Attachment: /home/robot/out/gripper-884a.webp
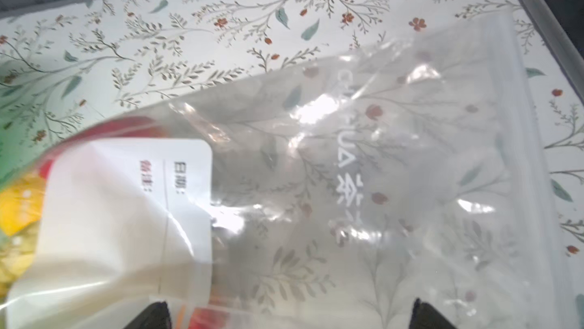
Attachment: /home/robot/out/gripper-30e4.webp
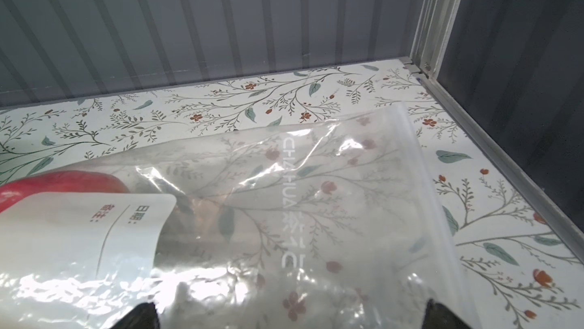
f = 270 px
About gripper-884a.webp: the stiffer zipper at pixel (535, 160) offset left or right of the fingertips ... right 7.5 inches
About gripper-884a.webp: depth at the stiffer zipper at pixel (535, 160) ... 8.2 inches
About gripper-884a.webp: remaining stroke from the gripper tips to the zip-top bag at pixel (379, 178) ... 5.1 inches
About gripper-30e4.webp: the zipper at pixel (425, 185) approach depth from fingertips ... 6.1 inches
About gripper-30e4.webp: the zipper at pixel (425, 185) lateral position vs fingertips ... right 5.0 inches
